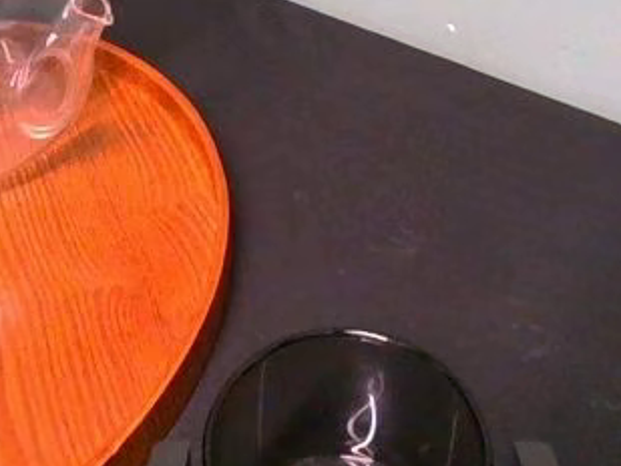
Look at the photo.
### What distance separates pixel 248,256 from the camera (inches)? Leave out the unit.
12.1

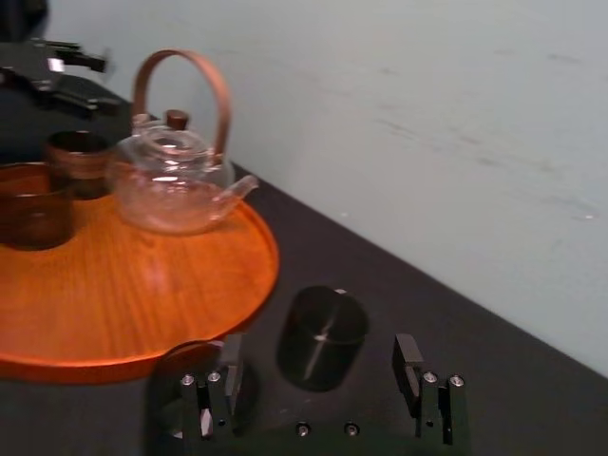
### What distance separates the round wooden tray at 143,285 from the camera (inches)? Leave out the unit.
13.5

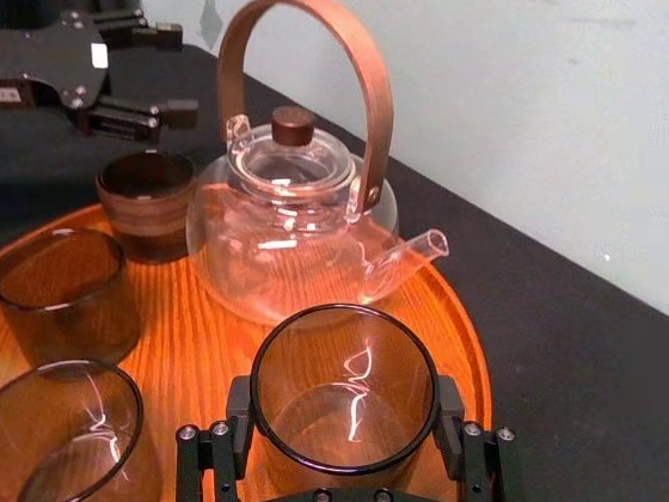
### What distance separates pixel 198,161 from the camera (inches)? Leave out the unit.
18.9

